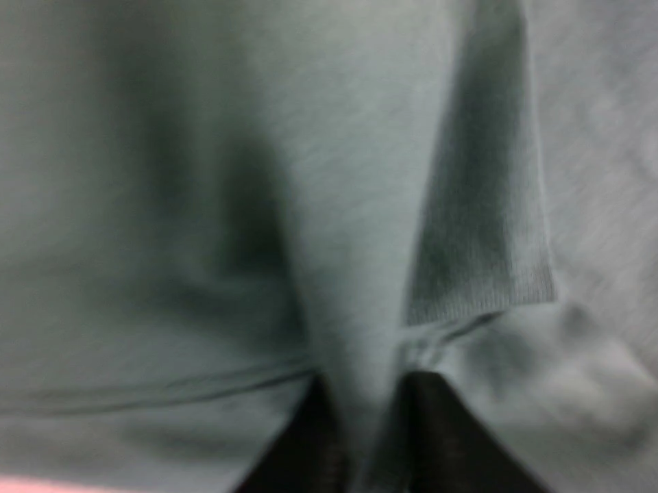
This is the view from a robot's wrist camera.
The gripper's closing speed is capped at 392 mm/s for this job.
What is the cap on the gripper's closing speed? 392 mm/s
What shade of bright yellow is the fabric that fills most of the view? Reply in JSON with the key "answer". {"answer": "The fabric isn't bright yellow; it is a muted grey-green."}
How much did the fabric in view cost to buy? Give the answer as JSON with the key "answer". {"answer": "Can't tell; a photo doesn't show what the fabric cost."}
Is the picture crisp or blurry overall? Blurry overall
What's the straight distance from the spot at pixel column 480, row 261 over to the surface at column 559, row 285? Roughly 20 millimetres in a straight line.
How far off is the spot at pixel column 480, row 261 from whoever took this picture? Looks like 120 millimetres.
